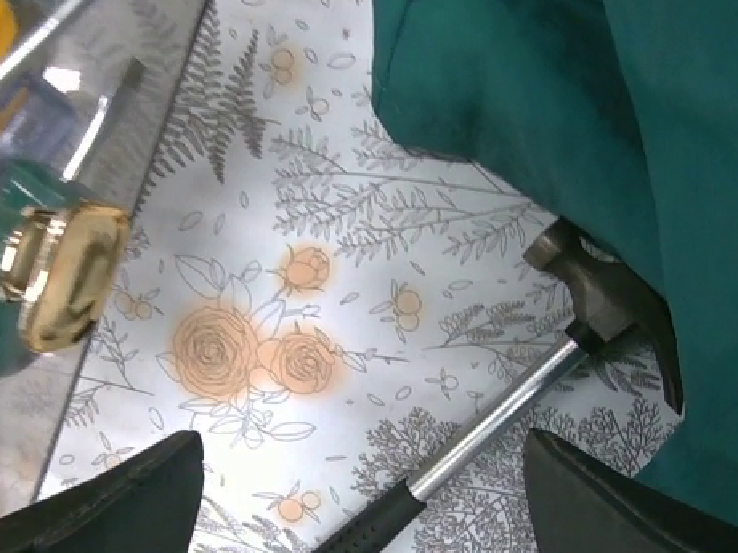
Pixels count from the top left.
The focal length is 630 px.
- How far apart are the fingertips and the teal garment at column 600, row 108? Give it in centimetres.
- 12 centimetres.
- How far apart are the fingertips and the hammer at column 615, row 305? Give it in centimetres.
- 12 centimetres.
